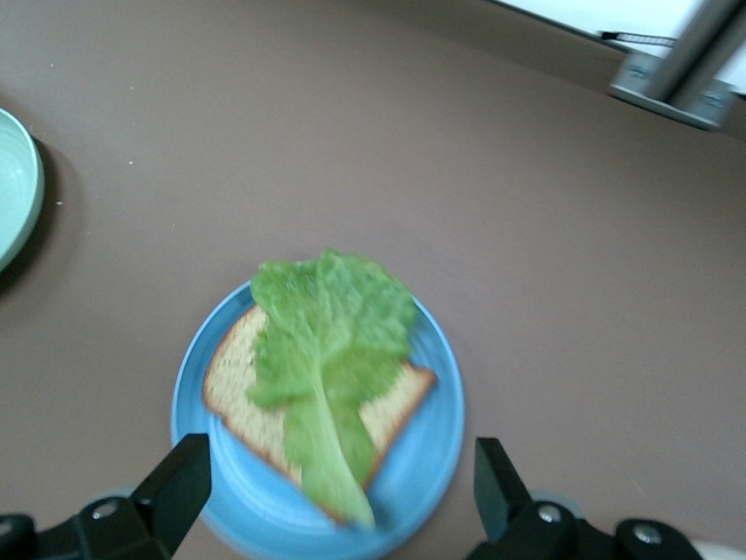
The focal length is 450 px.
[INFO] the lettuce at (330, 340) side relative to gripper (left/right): Left
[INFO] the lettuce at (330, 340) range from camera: 28.3 centimetres
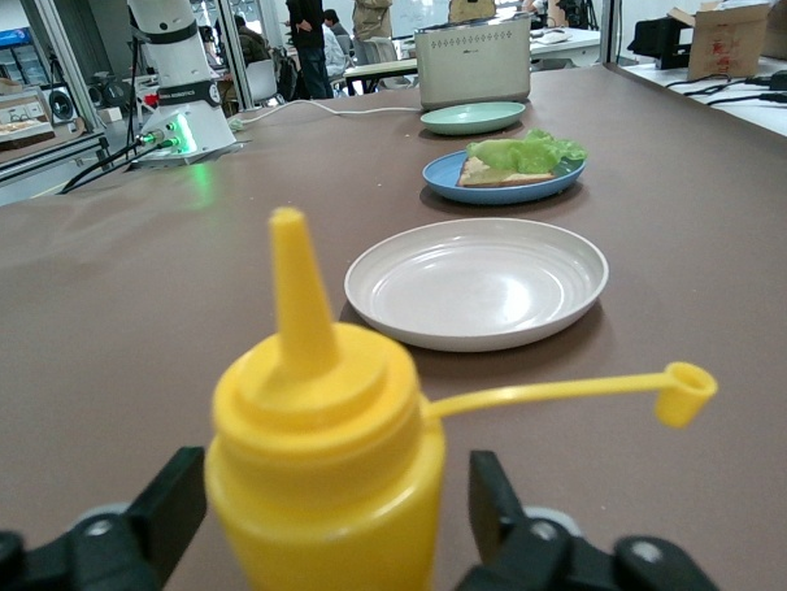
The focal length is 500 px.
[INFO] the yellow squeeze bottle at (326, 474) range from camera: 7.3 centimetres
